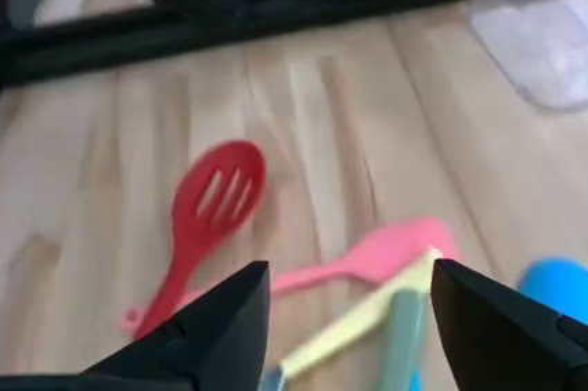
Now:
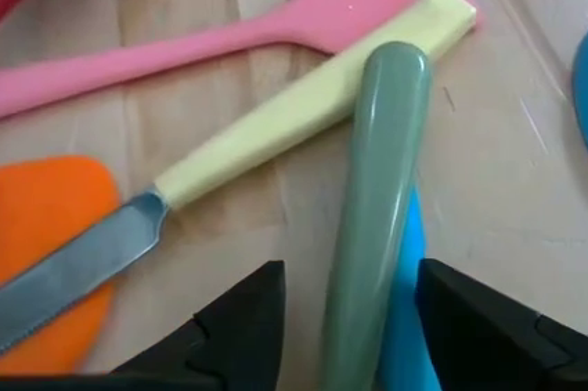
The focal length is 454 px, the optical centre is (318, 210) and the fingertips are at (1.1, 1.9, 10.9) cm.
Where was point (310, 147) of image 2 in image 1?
[361, 345]
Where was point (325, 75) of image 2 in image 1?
[369, 305]
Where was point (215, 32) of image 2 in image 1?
[306, 270]
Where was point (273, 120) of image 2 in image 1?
[341, 330]
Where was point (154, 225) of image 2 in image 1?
[279, 389]
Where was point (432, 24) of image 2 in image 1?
[427, 273]
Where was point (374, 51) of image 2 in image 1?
[394, 296]
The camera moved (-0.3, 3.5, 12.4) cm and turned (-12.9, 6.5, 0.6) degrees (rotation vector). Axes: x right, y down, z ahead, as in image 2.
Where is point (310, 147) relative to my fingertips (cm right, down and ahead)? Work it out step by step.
Match in image 1: (361, 345)
Lens distortion: small
Corrected for the turn = (361, 345) rotated by (12.9, -6.5, -0.6) degrees = (309, 238)
Disparity in y = 238 − 147 = 91 px
Pixels from centre = 238 − 210 = 28 px
Depth = (focal length × move down − pixels from centre × move ahead) ÷ disparity = (454 × 3.5 − 28 × 12.4) ÷ 91 = (1589 − 347.2) ÷ 91 = 1241.8 ÷ 91 = 13.6 cm
Right of the camera = (x − centre x) × depth ÷ focal length = (310 − 318) × 13.6 ÷ 454 = -0.2 cm
Down from the camera = (y − centre y) × depth ÷ focal length = (147 − 210) × 13.6 ÷ 454 = -1.9 cm
Offset = (right, down, depth) − fingertips = (-0.2, -1.9, 13.6) − (1.1, 1.9, 10.9) = (-1.3, -3.8, 2.7) cm
If I closed now, would that point be between the fingertips? no
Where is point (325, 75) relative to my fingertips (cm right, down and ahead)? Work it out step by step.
Match in image 1: (369, 305)
Lens distortion: small
Corrected for the turn = (369, 305) rotated by (12.9, -6.5, -0.6) degrees = (317, 201)
Disparity in y = 201 − 75 = 126 px
Pixels from centre = 201 − 210 = -9 px
Depth = (focal length × move down − pixels from centre × move ahead) ÷ disparity = (454 × 3.5 − (-9) × 12.4) ÷ 126 = (1589 − (-111.6)) ÷ 126 = 1700.6 ÷ 126 = 13.5 cm
Right of the camera = (x − centre x) × depth ÷ focal length = (325 − 318) × 13.5 ÷ 454 = 0.2 cm
Down from the camera = (y − centre y) × depth ÷ focal length = (75 − 210) × 13.5 ÷ 454 = -4.0 cm
Offset = (right, down, depth) − fingertips = (0.2, -4.0, 13.5) − (1.1, 1.9, 10.9) = (-0.9, -5.9, 2.6) cm
If I closed now, would that point be between the fingertips? no
